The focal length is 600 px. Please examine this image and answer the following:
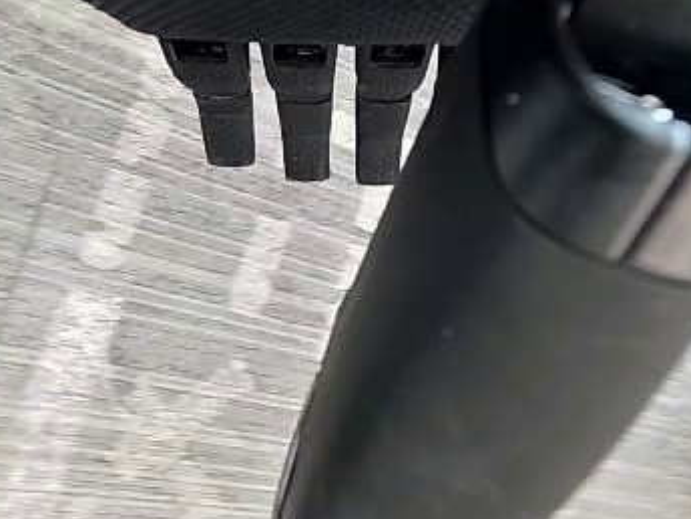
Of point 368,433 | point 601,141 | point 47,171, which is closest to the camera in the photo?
point 601,141

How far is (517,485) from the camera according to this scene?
0.218ft

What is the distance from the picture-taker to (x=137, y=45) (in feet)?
2.024

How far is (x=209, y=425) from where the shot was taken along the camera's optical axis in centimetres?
67.7

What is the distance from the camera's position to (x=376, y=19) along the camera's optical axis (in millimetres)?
67

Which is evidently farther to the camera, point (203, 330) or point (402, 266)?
point (203, 330)

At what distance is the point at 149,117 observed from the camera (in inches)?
24.69

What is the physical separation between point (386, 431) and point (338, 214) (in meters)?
0.678

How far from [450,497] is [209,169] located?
24.72 inches

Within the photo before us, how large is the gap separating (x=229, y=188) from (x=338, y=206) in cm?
13.9

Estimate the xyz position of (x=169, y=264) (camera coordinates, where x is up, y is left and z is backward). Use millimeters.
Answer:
(-4, 187, -647)

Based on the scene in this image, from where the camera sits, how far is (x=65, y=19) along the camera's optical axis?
0.581m

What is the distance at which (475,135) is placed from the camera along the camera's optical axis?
0.168ft

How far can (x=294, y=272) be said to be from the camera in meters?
0.715

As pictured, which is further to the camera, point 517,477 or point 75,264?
point 75,264

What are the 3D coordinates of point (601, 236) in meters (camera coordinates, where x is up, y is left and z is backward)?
(0.002, -0.021, -0.049)

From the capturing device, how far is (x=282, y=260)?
2.320ft

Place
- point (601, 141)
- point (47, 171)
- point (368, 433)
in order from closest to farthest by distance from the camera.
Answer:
point (601, 141) → point (368, 433) → point (47, 171)

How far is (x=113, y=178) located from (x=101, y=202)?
0.027 meters

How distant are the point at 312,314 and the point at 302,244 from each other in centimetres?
8.5

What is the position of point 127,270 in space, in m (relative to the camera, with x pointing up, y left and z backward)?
(-0.010, 0.224, -0.627)

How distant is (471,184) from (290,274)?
0.664 metres
